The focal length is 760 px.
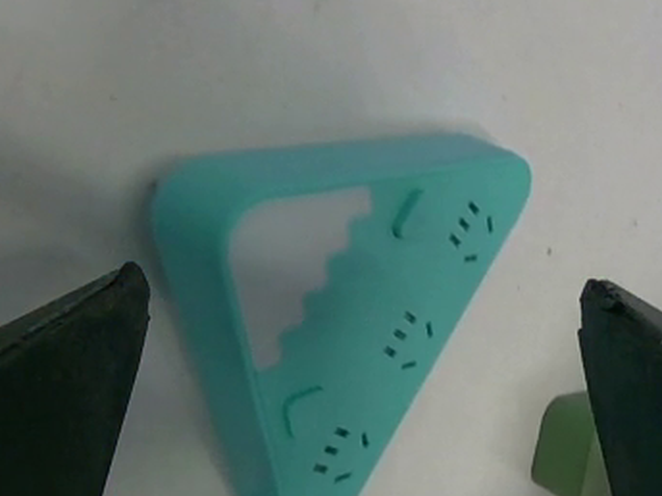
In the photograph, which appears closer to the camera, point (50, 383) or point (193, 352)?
point (50, 383)

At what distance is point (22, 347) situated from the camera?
0.11 meters

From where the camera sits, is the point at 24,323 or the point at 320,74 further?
the point at 320,74

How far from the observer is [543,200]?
319mm

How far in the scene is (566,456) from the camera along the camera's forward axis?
0.35m

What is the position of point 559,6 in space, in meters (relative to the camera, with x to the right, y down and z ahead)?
(0.092, -0.098, 0.293)

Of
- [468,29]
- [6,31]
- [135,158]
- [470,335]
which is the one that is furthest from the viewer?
[470,335]

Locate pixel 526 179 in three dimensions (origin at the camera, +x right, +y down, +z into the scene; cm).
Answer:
(7.0, -2.4, 26.3)

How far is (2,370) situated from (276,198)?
0.10m

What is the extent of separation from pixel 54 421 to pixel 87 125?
4.32 inches

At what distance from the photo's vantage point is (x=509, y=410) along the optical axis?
34.4cm

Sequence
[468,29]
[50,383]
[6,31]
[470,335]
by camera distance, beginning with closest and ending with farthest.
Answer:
1. [50,383]
2. [6,31]
3. [468,29]
4. [470,335]

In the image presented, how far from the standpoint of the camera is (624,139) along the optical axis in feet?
1.12

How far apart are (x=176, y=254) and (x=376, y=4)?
0.11 m

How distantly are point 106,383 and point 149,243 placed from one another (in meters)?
0.09

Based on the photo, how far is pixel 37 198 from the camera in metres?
0.20

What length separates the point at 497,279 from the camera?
0.32 m

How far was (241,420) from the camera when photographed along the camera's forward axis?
221 millimetres

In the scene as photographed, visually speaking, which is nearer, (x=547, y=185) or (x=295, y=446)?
(x=295, y=446)

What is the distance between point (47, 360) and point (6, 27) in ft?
0.36

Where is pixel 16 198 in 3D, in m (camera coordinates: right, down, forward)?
(-0.081, -0.013, 0.201)

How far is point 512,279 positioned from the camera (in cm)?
32.1

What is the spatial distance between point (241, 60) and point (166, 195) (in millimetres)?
54
